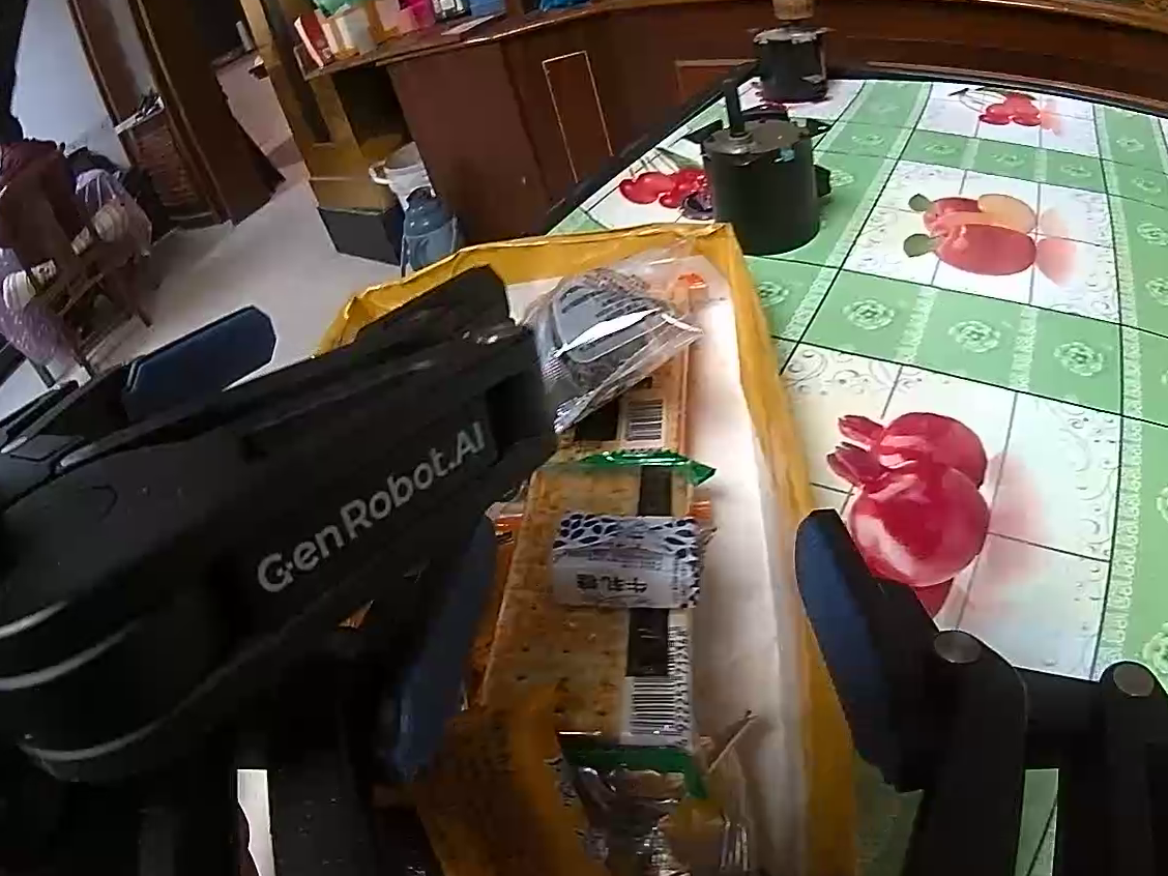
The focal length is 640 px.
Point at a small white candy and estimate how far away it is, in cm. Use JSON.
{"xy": [628, 561], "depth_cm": 13.6}
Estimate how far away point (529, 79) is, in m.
1.310
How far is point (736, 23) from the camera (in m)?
1.136
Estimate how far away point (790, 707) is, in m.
0.150
